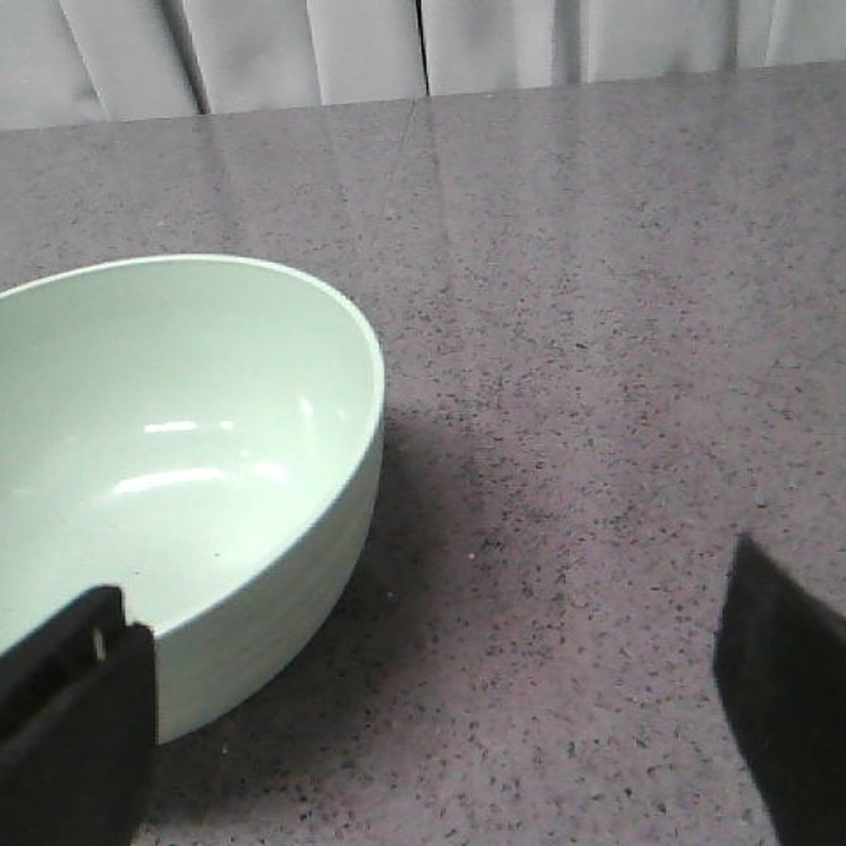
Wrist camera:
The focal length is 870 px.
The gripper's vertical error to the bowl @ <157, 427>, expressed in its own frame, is 6.9 centimetres down.
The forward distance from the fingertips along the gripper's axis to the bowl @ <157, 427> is 24.6 centimetres.
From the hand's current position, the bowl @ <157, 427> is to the left.
